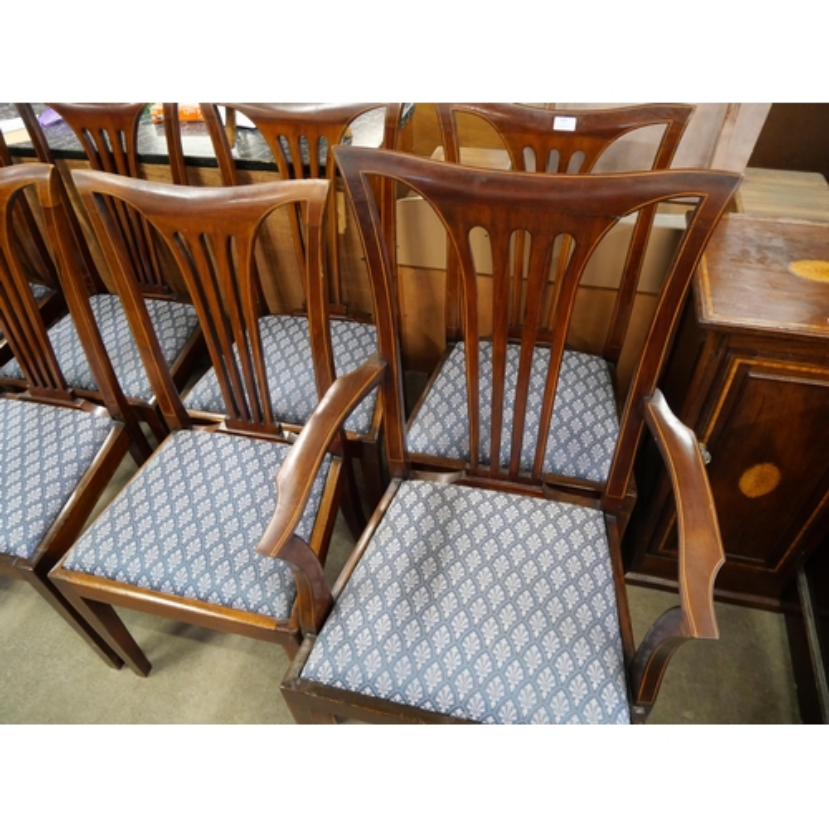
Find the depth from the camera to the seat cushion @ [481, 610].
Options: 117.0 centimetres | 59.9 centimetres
117.0 centimetres
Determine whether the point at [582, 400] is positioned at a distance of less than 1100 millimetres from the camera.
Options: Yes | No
No
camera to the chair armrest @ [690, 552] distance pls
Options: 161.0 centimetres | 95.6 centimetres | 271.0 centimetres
95.6 centimetres
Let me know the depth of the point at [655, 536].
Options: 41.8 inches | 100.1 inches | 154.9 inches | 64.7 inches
64.7 inches
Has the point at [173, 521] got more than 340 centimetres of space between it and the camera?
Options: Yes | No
No
